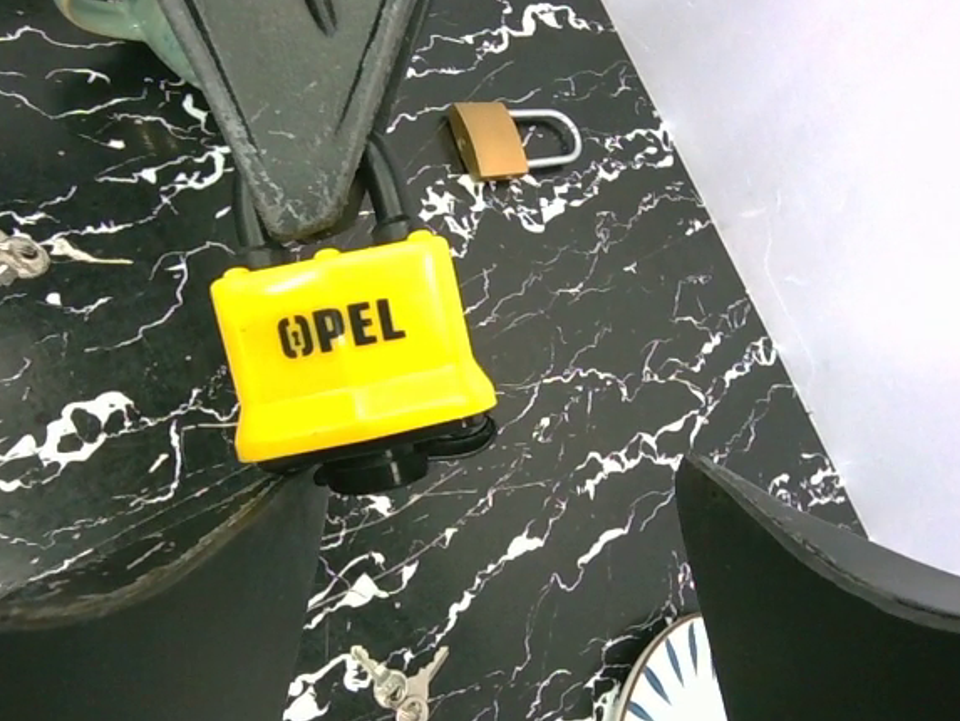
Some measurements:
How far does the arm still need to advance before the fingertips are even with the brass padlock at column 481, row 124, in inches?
13.8 inches
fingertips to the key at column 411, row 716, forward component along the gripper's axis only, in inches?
0.3 inches
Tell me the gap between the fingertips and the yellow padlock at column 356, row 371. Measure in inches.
1.8 inches
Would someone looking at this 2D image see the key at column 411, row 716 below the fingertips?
Yep
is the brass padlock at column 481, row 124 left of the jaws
Yep
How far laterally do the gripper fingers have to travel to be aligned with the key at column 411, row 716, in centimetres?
Left 5.2 centimetres
